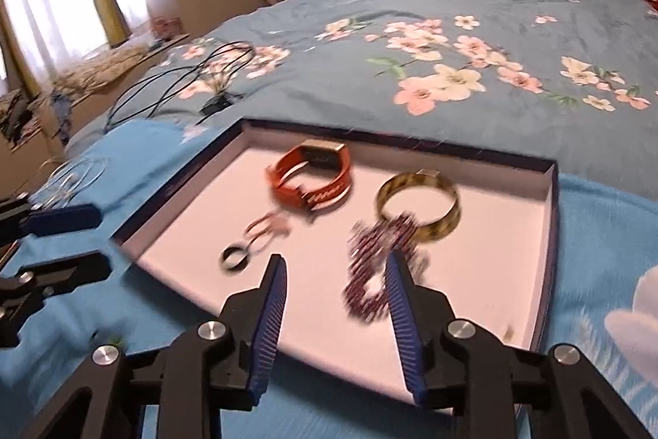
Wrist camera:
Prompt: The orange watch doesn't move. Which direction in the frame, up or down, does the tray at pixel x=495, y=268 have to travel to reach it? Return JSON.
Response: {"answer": "up"}

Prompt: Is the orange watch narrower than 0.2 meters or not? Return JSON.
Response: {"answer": true}

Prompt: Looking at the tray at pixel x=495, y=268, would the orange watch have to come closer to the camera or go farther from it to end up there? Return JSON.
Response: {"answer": "closer"}

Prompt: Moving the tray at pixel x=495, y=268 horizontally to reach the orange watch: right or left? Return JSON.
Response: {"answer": "left"}

